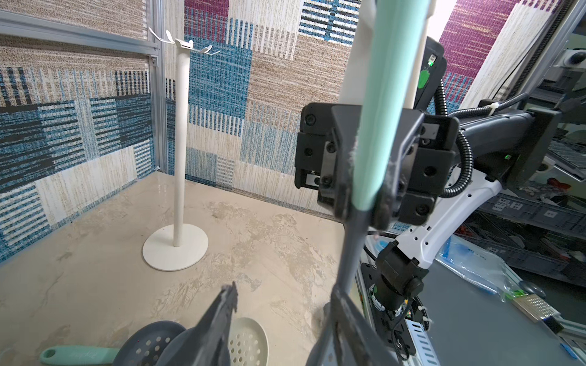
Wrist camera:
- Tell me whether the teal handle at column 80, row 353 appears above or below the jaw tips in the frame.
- below
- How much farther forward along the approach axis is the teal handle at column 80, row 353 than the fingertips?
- 9.1 cm
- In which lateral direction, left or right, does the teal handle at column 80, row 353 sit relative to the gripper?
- left
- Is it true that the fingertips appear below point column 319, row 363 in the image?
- no
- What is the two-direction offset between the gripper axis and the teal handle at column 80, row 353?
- 28.8 cm to the left / 25.3 cm down
